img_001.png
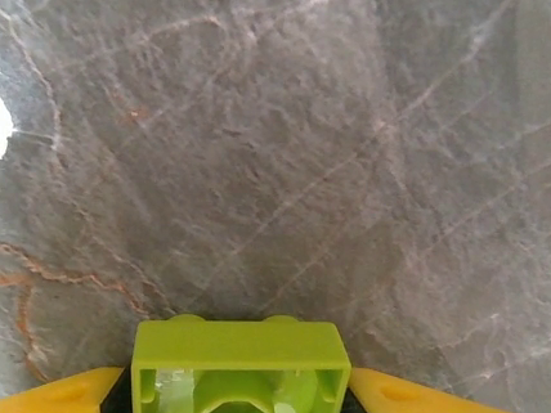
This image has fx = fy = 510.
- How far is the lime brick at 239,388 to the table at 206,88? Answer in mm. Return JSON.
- {"result_mm": 45}
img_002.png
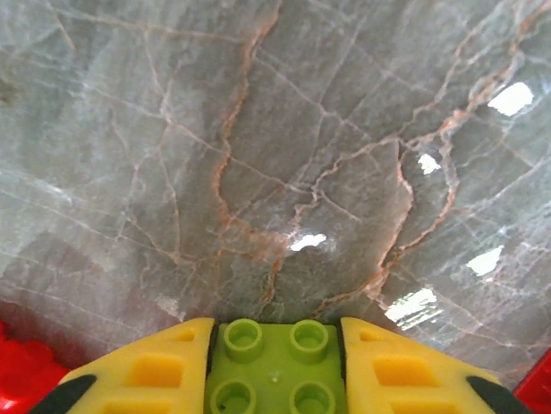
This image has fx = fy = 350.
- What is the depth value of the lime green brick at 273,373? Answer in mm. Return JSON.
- {"result_mm": 80}
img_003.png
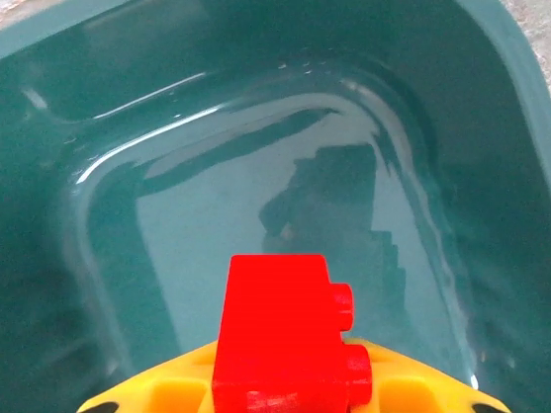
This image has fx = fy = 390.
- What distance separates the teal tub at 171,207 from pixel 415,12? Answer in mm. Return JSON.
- {"result_mm": 106}
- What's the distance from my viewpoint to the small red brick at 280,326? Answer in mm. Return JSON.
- {"result_mm": 63}
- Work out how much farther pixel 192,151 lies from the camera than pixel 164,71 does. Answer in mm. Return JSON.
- {"result_mm": 30}
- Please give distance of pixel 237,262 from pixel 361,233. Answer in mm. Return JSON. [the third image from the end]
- {"result_mm": 20}
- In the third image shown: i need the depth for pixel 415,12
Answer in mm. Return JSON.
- {"result_mm": 84}
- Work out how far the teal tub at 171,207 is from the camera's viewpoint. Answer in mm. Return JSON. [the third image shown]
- {"result_mm": 150}
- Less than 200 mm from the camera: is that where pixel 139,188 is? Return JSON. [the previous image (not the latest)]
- {"result": true}
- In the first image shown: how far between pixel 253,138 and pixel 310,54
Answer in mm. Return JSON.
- {"result_mm": 13}
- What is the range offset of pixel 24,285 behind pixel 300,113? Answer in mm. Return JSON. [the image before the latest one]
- {"result_mm": 31}
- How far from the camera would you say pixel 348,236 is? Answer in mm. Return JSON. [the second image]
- {"result_mm": 78}
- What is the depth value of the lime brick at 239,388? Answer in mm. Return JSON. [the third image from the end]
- {"result_mm": 78}
